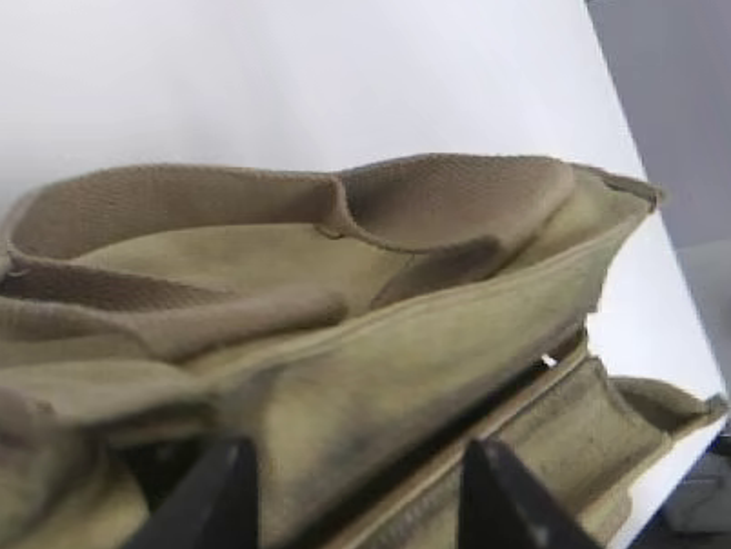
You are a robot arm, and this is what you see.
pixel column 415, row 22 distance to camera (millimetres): 449
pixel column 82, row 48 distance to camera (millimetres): 307
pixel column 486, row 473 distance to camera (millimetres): 107
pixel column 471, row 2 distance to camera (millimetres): 492
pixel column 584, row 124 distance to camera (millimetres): 557
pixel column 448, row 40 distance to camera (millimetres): 467
